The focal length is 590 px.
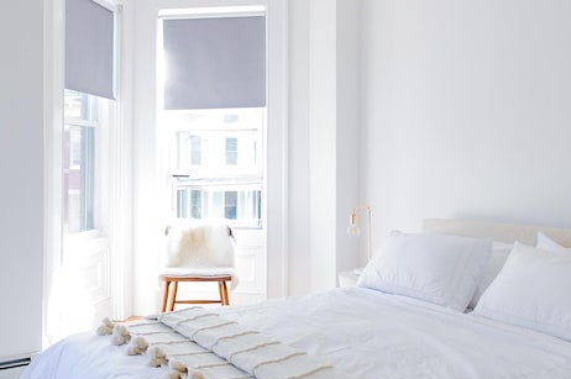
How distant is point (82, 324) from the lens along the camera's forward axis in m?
3.81

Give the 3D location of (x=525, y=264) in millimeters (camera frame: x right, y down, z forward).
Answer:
(959, 299, 2424)

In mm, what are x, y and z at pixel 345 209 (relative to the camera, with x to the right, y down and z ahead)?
(395, 129, 3963)

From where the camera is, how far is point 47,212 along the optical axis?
3.28m

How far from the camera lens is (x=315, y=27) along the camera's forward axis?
160 inches

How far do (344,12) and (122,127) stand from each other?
1.73 meters

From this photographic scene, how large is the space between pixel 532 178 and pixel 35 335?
2707 millimetres

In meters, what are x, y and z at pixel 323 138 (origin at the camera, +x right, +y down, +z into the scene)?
(0.25, -0.34, 4.03)

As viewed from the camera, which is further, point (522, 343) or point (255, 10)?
point (255, 10)

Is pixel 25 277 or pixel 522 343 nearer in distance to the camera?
pixel 522 343

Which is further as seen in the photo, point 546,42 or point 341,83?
point 341,83

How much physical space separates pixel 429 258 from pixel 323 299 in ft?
1.73

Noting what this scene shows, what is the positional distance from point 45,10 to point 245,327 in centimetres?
214

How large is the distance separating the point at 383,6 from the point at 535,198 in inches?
62.9

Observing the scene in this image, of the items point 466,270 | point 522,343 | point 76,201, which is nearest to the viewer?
point 522,343

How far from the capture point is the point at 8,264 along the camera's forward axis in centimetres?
308

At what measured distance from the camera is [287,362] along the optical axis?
72.5 inches

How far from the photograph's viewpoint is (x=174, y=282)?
3.87m

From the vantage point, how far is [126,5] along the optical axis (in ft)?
13.7

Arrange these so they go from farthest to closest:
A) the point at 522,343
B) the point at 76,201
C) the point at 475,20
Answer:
1. the point at 76,201
2. the point at 475,20
3. the point at 522,343

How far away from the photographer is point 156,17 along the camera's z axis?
168 inches

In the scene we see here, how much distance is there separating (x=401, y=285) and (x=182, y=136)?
89.5 inches

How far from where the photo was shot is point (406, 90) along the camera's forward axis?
3693 millimetres
